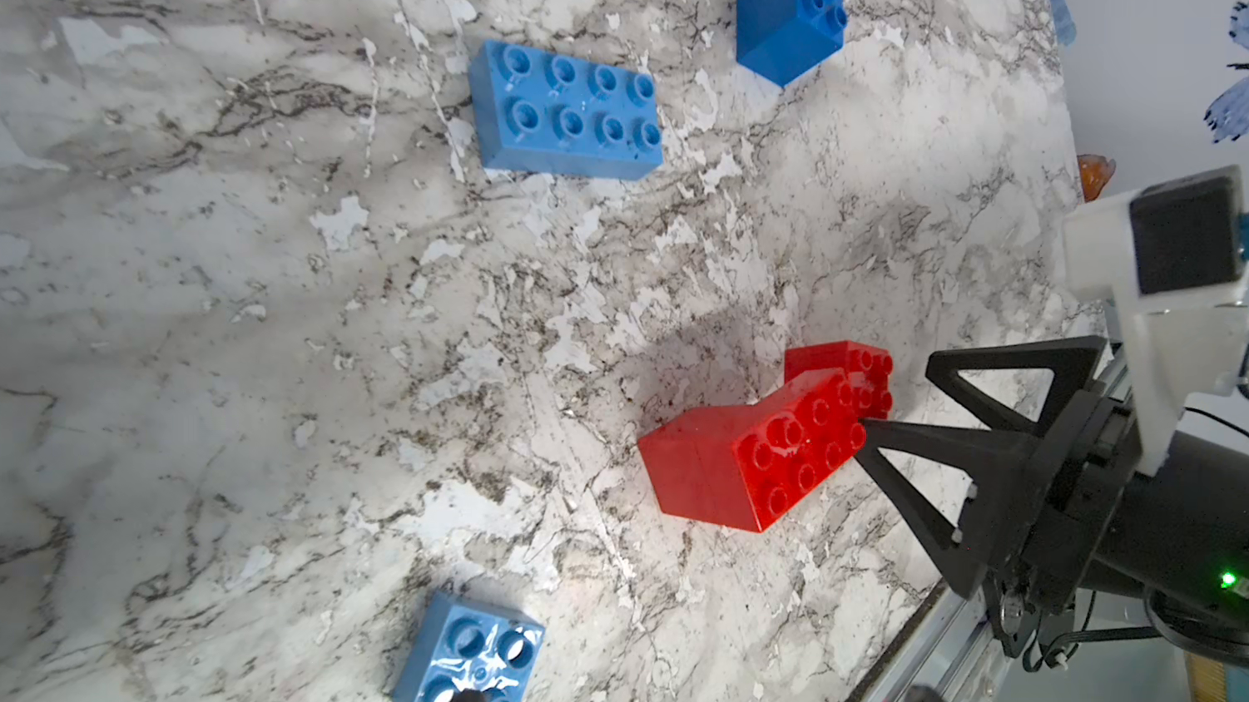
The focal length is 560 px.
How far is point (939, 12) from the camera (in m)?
0.392
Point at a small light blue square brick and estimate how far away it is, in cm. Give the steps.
Pixel: (475, 648)
Edge pixels: (411, 651), (524, 690)
Size in the image = sqrt((524 - 411)^2 + (690 - 651)^2) = 120 px
Physical size ≈ 3.6 cm
Depth = focal length * physical size / size in the image = 560 * 3.6 / 120 = 16.8 cm
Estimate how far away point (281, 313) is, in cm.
15.8
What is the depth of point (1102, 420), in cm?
21.2
